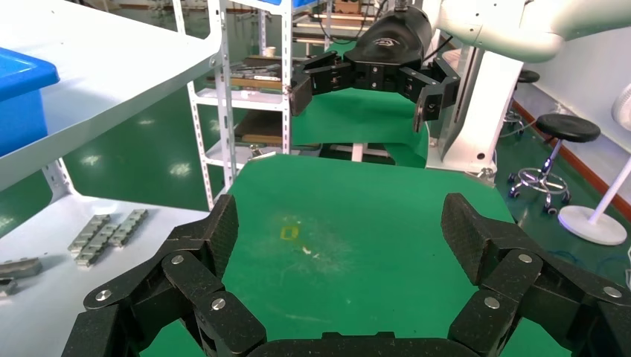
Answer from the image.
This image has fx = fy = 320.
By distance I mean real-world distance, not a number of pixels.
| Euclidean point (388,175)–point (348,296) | 379 millimeters |
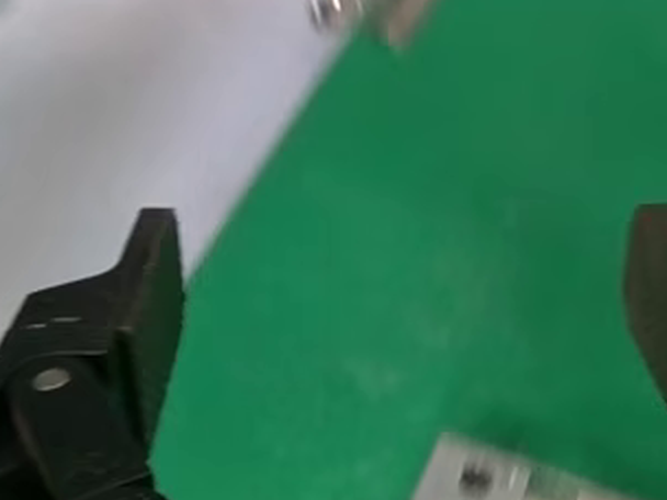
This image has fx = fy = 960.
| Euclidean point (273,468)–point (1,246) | 274 millimeters |
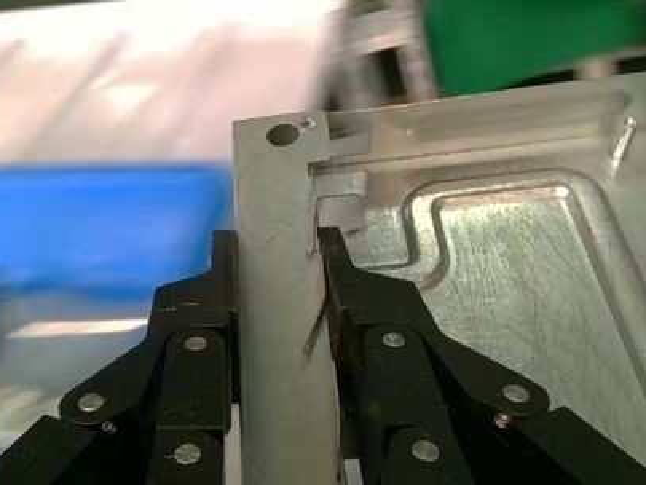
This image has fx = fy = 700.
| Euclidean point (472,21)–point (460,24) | 24 millimeters |
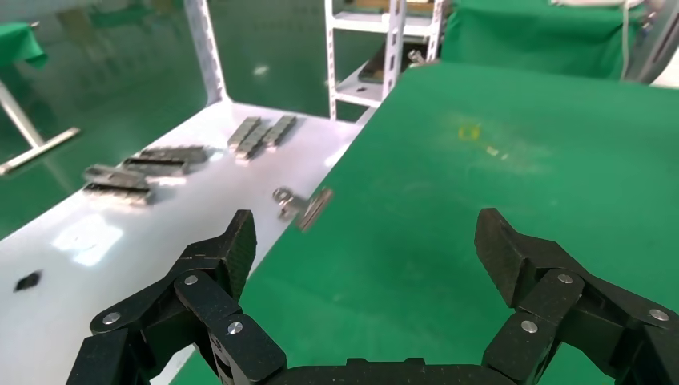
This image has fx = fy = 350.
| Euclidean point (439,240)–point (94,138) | 2576 millimeters |
